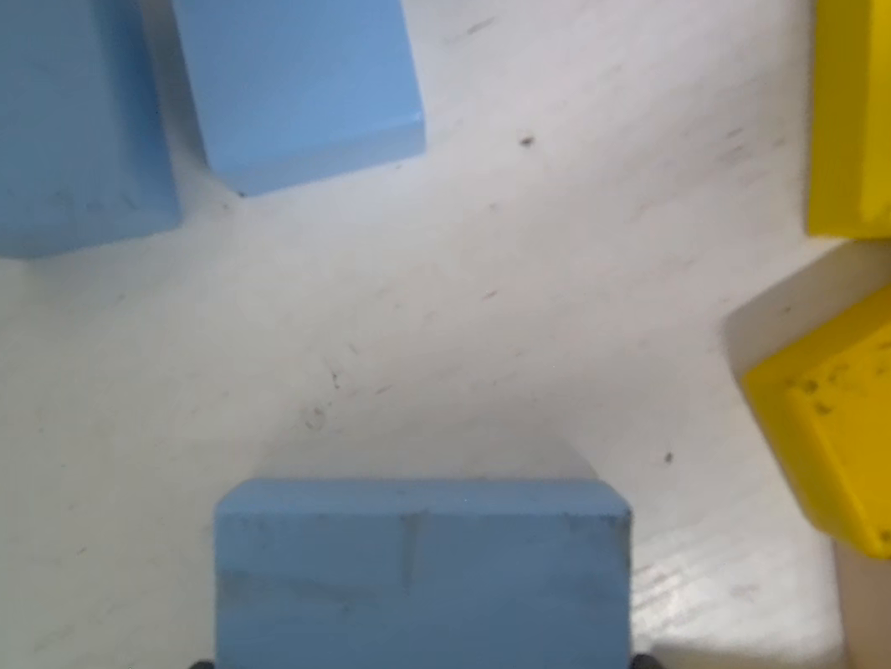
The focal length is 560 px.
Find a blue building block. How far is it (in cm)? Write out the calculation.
Location: (288, 5)
Edge pixels: (188, 74), (405, 26)
Size in pixels = sqrt((405 - 188)^2 + (74 - 26)^2) = 222 px
Actual size ≈ 3.0 cm
Depth = focal length * actual size / size in pixels = 560 * 3.0 / 222 = 7.6 cm
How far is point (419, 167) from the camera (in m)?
0.090
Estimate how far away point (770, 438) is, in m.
0.092
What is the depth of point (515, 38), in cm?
8.9
